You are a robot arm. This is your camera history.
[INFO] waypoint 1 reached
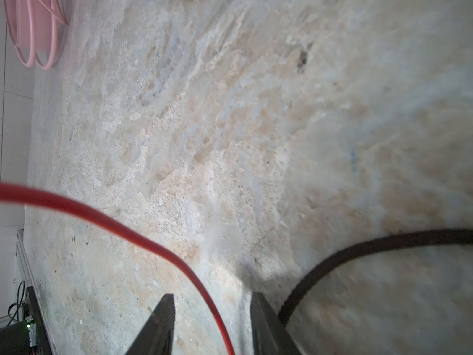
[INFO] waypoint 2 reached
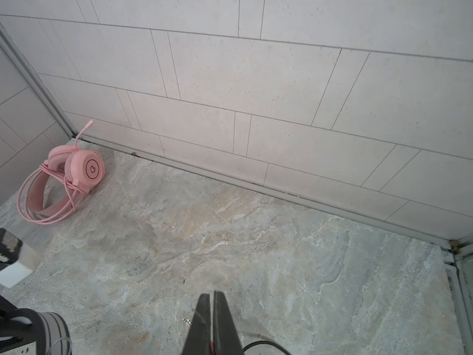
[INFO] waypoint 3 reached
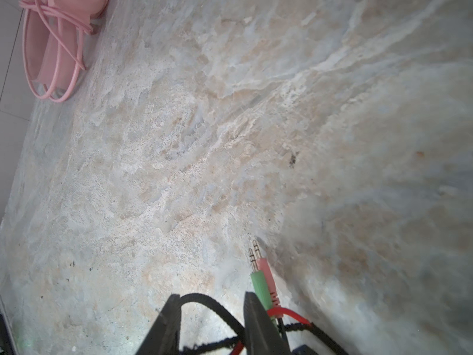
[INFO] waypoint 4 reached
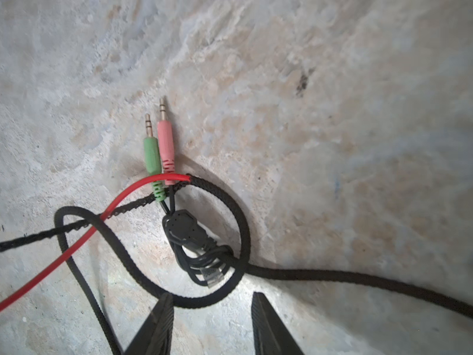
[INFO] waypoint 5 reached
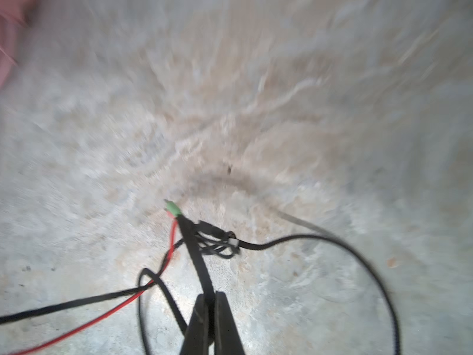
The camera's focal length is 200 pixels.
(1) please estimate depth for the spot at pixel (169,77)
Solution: Relative to the camera, the spot at pixel (169,77) sits at a depth of 249 mm.
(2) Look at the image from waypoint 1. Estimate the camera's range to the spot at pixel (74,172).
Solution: The estimated depth of the spot at pixel (74,172) from the camera is 251 mm.
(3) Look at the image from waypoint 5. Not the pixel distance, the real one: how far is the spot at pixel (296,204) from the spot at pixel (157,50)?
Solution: The distance of the spot at pixel (296,204) from the spot at pixel (157,50) is about 246 mm.
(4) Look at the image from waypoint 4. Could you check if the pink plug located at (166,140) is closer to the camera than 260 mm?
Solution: yes
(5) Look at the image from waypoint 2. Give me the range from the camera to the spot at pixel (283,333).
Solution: In camera coordinates, the spot at pixel (283,333) has a depth of 377 mm.
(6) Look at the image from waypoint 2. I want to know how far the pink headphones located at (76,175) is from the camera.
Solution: From the lens, the pink headphones located at (76,175) is about 473 mm away.
